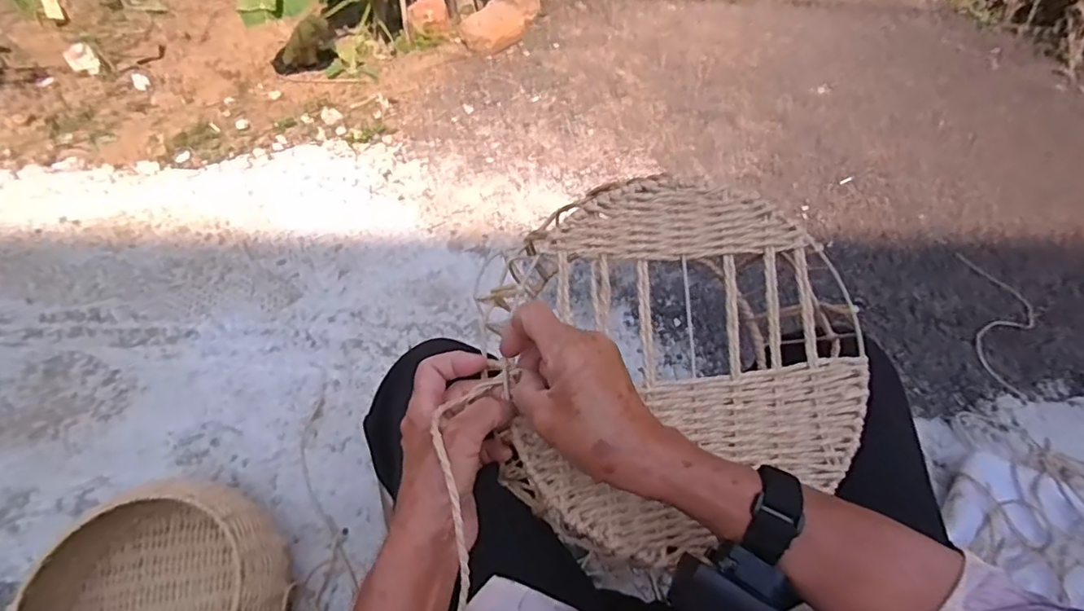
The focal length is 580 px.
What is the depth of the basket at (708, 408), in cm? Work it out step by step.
Edges: (669, 176), (669, 569)
True span ≈ 31.7 cm
Span in pixels = 569 - 176 = 393 px
Depth = focal length × true span / span in pixels = 580 × 31.7 / 393 = 46.8 cm
